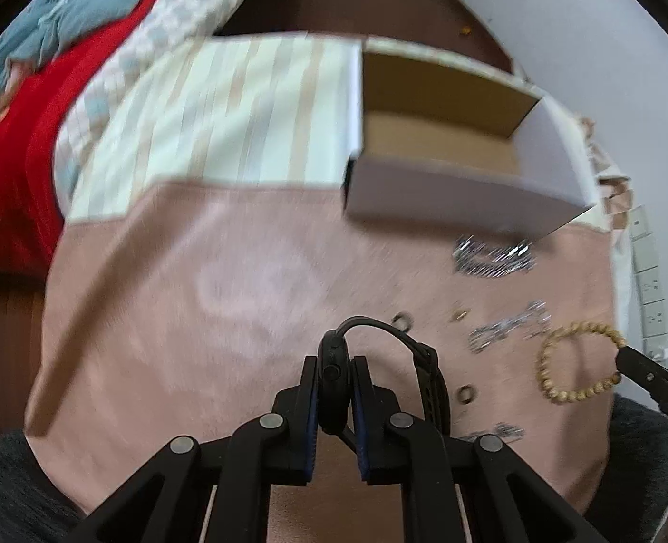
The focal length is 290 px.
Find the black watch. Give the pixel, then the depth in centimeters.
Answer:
(334, 384), 9.9 centimeters

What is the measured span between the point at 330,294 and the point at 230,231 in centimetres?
9.1

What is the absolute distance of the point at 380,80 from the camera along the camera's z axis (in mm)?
212

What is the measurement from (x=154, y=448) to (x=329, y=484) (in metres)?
0.138

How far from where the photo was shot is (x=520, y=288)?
0.713ft

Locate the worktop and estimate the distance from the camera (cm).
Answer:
(188, 346), 18.8 cm

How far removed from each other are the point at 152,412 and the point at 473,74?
37.6 centimetres

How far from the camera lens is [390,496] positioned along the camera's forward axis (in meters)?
0.167

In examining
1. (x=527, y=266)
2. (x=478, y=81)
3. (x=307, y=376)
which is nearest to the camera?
(x=307, y=376)

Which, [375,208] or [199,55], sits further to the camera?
[199,55]

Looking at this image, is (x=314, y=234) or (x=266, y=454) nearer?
(x=266, y=454)

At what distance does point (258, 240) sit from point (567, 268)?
0.969ft

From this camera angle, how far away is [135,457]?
0.519 feet

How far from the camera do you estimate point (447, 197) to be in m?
0.184

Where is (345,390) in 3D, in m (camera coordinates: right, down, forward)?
(0.004, 0.043, 0.100)

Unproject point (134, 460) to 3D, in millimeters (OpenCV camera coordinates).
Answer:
(-163, 150, 157)

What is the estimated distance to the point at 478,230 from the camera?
0.225m

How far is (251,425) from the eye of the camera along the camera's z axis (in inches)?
2.92

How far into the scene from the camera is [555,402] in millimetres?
191
